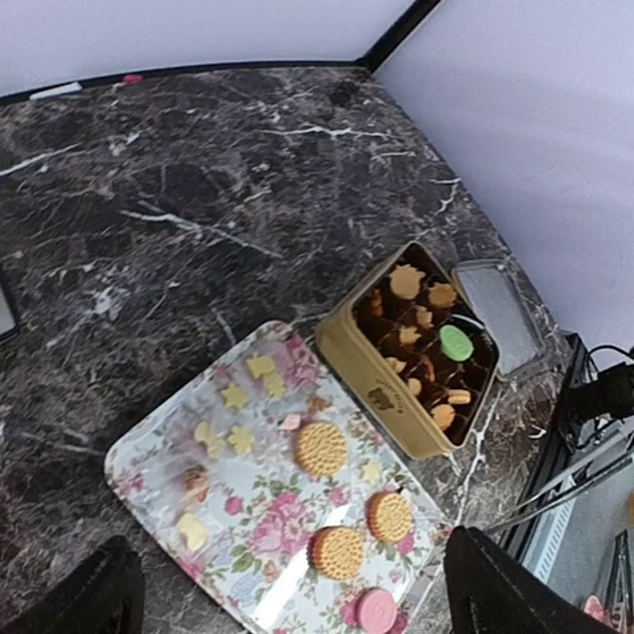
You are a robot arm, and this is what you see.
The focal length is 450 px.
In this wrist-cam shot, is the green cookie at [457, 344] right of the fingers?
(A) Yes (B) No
A
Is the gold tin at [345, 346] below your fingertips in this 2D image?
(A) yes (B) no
B
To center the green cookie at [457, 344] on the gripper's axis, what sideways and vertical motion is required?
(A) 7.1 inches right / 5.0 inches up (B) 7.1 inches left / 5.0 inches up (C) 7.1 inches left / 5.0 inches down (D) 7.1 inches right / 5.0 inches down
D
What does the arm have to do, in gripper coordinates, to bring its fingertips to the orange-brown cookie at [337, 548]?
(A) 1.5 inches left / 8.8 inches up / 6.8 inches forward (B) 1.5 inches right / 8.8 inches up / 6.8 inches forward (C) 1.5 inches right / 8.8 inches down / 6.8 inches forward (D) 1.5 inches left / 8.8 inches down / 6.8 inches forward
C
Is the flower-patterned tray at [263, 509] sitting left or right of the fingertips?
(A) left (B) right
A
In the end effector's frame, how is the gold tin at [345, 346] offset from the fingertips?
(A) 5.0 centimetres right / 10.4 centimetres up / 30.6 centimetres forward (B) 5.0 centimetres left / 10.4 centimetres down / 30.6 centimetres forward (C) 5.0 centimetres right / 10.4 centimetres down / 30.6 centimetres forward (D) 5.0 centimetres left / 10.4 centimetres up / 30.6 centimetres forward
C
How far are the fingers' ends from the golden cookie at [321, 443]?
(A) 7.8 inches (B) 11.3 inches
B
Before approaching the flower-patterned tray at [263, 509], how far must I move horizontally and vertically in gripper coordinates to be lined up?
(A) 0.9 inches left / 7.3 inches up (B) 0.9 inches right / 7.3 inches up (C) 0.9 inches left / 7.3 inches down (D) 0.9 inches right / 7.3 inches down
C
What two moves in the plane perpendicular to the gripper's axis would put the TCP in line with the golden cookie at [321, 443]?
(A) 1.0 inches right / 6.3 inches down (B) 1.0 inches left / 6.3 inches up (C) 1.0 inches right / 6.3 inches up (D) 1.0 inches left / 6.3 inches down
A
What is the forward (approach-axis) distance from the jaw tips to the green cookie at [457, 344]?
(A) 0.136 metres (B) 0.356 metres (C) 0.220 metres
B
